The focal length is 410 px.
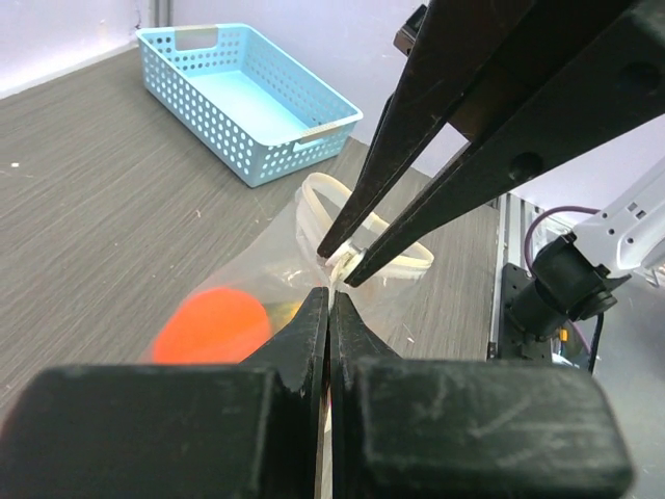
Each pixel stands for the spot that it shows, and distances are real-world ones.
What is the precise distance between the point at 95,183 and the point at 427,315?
432mm

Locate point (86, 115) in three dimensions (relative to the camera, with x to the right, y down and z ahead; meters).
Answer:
(-0.338, -0.186, 0.553)

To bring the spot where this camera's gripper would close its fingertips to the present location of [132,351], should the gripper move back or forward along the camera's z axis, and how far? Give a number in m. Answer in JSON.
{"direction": "forward", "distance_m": 0.218}

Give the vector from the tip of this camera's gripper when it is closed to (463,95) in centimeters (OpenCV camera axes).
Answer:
(3.8, -5.9, -4.0)

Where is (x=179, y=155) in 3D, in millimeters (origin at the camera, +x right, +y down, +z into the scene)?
(-211, -132, 558)

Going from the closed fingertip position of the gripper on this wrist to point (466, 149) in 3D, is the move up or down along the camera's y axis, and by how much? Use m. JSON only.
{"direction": "up", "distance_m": 0.048}

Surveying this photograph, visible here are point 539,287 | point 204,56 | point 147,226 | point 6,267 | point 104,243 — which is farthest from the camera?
point 204,56

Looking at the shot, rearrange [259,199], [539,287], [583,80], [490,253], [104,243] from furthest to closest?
[490,253]
[259,199]
[539,287]
[104,243]
[583,80]

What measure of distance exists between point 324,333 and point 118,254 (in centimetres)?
39.4

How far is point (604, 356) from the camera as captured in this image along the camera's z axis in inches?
21.93

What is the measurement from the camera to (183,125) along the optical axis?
60.5 cm

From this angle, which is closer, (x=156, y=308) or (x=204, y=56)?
(x=156, y=308)

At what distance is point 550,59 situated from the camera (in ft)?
0.345

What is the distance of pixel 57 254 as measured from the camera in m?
0.407

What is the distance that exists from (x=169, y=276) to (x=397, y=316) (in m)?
0.262

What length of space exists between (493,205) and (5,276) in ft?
2.348

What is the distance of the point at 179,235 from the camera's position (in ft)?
1.544

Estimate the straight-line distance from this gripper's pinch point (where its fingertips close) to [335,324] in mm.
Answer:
40

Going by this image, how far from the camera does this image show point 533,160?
0.110 meters

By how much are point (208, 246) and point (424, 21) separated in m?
0.410

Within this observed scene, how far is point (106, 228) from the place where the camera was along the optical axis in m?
0.446

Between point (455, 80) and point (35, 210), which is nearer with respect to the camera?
point (455, 80)

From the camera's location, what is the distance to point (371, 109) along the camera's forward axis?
75.4 cm

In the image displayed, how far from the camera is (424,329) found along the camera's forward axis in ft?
1.612

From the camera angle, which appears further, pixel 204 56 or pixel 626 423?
pixel 204 56

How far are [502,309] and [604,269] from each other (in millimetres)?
148

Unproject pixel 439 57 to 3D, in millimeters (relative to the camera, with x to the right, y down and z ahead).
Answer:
(28, -50, 105)
